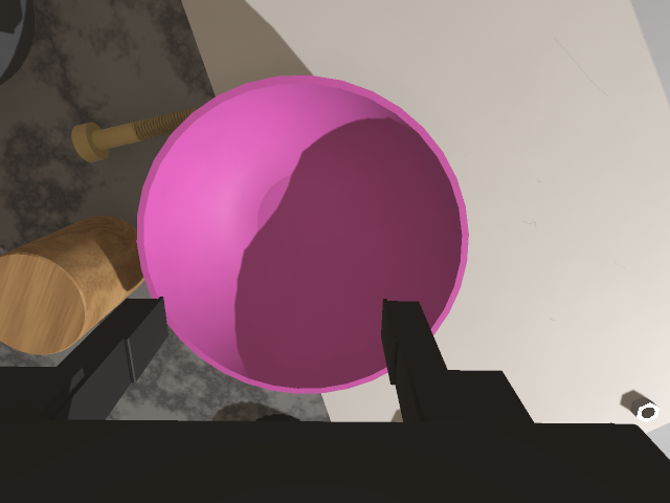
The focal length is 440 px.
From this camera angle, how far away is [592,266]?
256mm

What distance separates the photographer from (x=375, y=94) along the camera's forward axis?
0.574ft

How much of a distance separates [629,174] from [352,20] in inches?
6.72

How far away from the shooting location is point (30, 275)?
0.602 feet

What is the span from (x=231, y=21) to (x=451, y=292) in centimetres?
17.0

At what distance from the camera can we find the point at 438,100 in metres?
0.229

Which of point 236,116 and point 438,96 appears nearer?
point 236,116

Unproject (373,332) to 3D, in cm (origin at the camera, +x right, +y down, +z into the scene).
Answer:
(2.0, 4.3, 23.4)

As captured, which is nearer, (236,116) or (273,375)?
(236,116)

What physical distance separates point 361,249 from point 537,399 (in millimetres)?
155

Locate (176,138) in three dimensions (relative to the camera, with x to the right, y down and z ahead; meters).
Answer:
(-0.065, -0.046, 0.180)

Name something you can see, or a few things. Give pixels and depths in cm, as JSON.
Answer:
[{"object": "nut", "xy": [646, 413], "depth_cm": 28.4}, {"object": "cylinder", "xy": [66, 283], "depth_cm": 18.4}, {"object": "bolt", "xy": [102, 140], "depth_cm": 22.1}, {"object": "bowl", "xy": [299, 231], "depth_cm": 24.6}]

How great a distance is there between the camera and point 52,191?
0.243 meters

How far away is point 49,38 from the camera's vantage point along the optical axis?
220mm

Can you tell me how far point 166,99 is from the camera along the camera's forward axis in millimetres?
228

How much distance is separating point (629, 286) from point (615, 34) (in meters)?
0.140

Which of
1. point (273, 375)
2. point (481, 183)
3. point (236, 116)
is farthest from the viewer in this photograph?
point (481, 183)

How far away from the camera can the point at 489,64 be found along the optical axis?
223 millimetres
